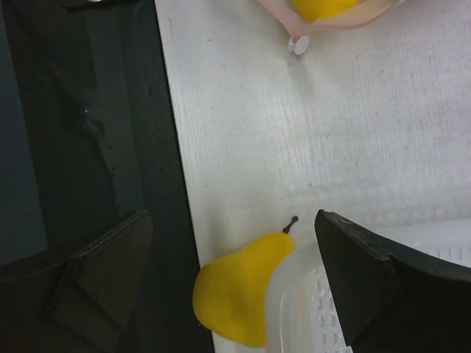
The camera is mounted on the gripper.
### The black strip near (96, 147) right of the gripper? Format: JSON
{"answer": false}

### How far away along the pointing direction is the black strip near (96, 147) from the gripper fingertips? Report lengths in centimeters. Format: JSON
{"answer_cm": 10.1}

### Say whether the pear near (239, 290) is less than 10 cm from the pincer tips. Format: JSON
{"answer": true}

